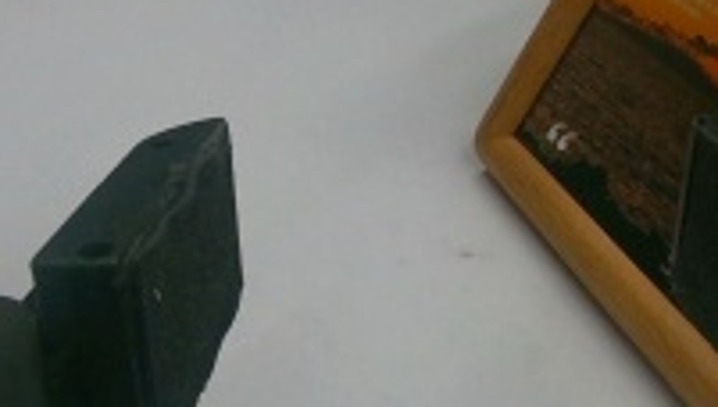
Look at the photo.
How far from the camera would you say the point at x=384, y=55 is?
32.3 cm.
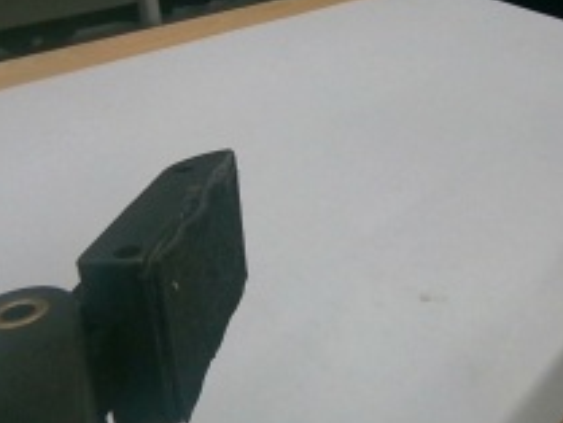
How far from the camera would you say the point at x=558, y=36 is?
52.0 cm.
